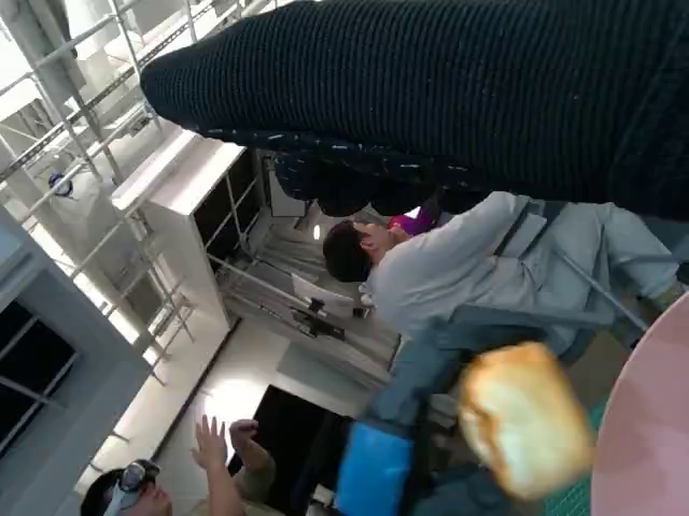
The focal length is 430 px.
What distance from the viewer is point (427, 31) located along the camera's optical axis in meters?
0.079

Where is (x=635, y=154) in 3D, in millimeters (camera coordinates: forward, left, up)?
(72, -49, 17)

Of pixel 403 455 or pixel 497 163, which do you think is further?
pixel 403 455

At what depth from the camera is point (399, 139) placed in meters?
0.086

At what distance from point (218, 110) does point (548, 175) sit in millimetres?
69

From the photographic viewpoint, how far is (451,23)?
0.077 metres

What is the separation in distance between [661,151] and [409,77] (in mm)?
44

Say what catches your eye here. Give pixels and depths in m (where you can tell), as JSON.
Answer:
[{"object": "bread", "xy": [524, 433], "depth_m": 0.150}, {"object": "glove", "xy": [452, 96], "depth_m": 0.080}, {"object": "seated person", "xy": [452, 268]}]

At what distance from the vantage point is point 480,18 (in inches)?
2.99

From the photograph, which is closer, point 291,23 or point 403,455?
point 291,23

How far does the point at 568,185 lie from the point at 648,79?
0.067 ft

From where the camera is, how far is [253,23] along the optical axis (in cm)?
9.0

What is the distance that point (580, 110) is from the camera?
73 mm

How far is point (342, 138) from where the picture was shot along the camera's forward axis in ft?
0.293

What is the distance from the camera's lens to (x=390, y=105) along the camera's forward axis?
8.3 centimetres

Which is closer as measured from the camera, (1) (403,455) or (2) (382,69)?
(2) (382,69)

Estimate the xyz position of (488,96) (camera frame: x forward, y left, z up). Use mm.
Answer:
(78, -26, 29)
